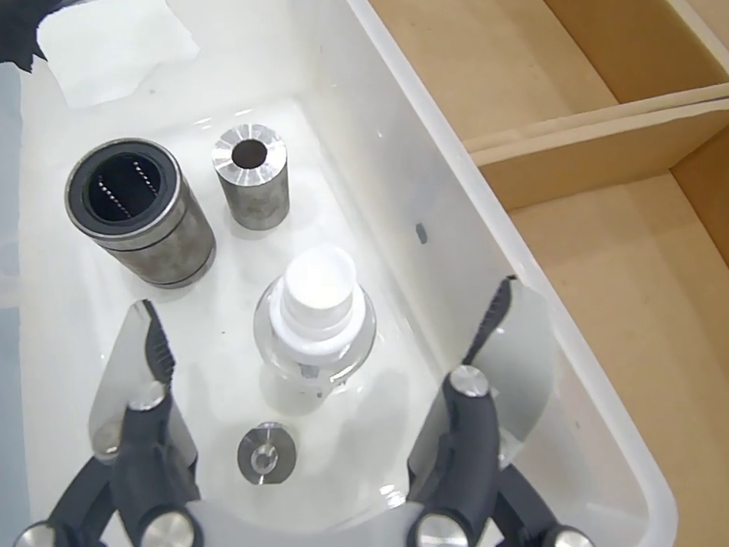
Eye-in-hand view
the steel bushing at (250, 181) longest visible dimension - 5.8 cm.
the white paper scrap at (112, 47) long side - 7.1 cm.
more remote of the steel bushing at (250, 181) and the small metal disc at (266, 452) - The steel bushing.
gripper opening for the small metal disc at (266, 452) - 2.4 cm.
